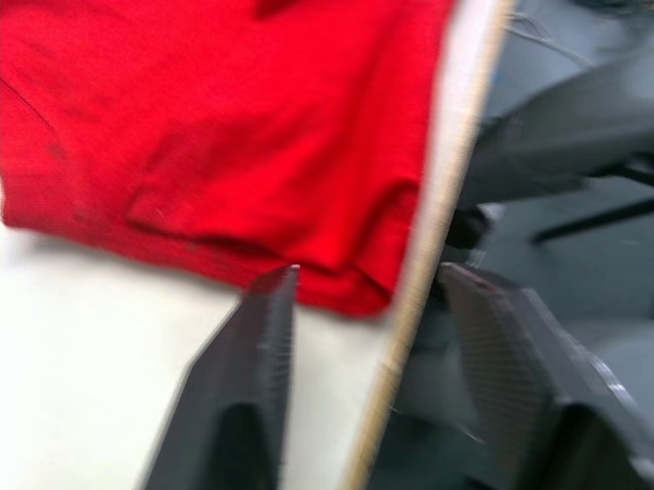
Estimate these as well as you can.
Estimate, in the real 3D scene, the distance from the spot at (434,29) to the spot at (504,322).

about 11.9cm

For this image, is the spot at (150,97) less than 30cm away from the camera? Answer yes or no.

yes

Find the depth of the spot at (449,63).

about 14.7cm

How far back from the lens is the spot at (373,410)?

about 10.8cm

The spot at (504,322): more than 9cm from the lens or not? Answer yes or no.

no

